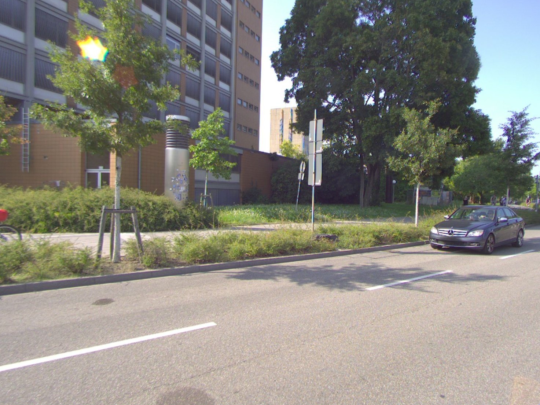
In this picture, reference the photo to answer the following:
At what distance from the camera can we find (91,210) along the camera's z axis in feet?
41.4

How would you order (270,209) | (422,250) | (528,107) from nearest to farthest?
(422,250) < (270,209) < (528,107)

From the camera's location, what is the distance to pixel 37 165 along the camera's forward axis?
21.9 m

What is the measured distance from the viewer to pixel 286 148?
2590 inches

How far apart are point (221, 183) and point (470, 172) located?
4402 centimetres

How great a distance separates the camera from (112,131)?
7656 millimetres

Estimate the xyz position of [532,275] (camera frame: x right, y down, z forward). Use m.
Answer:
(5.46, 1.45, 7.48)

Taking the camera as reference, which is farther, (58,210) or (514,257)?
(58,210)

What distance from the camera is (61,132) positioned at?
714 centimetres

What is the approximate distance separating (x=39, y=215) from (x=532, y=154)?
2577cm

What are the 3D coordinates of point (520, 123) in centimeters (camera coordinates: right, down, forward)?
(1524, -462, 2184)

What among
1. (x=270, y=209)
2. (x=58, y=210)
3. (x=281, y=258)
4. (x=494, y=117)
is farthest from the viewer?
(x=494, y=117)

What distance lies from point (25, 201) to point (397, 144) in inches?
535

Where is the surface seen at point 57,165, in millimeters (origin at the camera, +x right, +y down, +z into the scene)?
(-12336, -2083, 21350)

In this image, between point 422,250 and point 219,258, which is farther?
point 422,250

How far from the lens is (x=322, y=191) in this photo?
38.1 metres

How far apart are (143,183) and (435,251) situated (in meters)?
16.6

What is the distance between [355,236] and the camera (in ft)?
37.9

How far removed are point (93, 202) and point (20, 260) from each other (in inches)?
239

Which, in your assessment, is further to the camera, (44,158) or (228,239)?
(44,158)

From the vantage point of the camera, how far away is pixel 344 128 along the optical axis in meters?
25.4

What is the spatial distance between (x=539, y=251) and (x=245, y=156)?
899 inches

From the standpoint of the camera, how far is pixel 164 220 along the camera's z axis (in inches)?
526
